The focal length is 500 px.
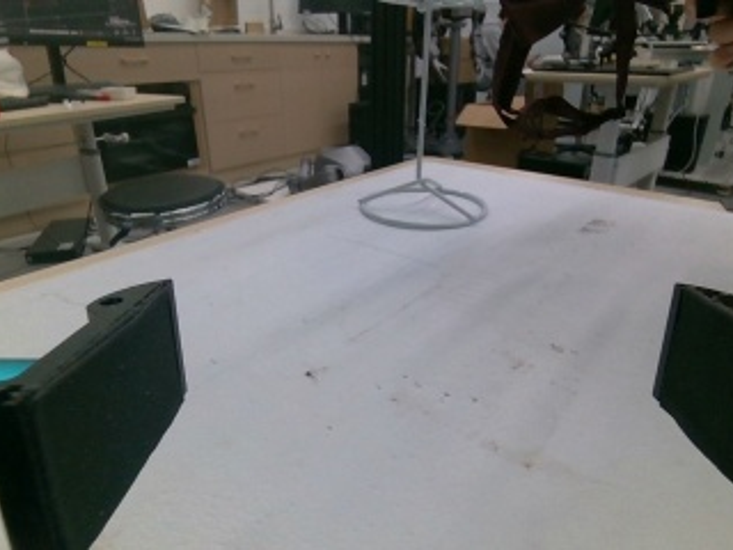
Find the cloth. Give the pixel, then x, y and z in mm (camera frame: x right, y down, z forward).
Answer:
(514, 56), at (92, -136, 308)

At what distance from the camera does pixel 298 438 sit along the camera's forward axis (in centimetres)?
23.0

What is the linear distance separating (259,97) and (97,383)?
318.0 centimetres

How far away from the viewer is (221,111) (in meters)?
2.84

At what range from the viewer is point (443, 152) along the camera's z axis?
349.7 centimetres

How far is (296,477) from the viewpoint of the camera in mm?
209

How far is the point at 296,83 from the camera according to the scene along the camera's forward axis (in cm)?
314.6

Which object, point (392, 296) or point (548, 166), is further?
point (548, 166)

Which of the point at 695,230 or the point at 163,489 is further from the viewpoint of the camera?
the point at 695,230

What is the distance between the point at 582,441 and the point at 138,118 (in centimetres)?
278.6

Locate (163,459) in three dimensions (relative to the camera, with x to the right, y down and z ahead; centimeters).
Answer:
(-8.9, 8.1, 21.8)

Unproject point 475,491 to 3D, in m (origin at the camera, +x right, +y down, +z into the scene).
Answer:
(0.044, 0.088, 0.202)

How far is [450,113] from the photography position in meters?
3.44

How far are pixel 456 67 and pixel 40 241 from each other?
272.8 centimetres

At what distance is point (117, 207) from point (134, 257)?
87.9 centimetres

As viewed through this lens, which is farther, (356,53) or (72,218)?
(356,53)

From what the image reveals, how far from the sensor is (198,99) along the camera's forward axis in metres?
2.71

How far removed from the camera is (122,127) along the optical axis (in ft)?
7.93
